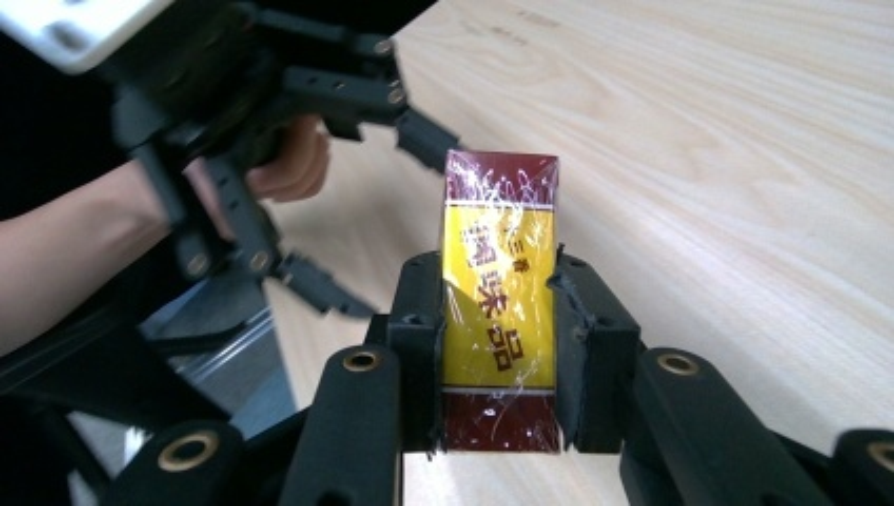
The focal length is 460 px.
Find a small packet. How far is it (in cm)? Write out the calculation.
Position in the image: (498, 384)
Edge pixels: (500, 154), (500, 450)
Size in the image = 450 − 154 = 296 px
True size ≈ 5.9 cm
Distance = focal length × true size / size in the image = 460 × 5.9 / 296 = 9.2 cm
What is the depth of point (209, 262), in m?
0.166
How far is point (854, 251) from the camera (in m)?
0.175
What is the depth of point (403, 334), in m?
0.076
